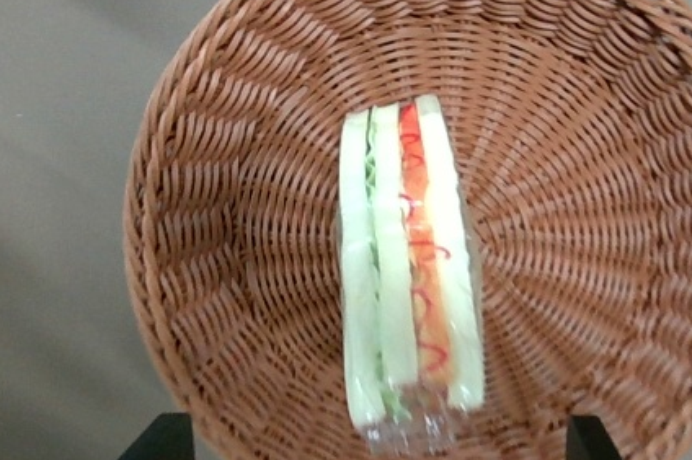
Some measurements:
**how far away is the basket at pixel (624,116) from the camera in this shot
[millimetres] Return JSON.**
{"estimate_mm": 318}

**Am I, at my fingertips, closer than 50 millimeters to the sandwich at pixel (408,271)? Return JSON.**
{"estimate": false}

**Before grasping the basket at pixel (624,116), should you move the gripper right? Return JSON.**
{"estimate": true}

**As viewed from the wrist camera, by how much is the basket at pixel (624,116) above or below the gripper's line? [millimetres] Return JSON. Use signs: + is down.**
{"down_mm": -78}

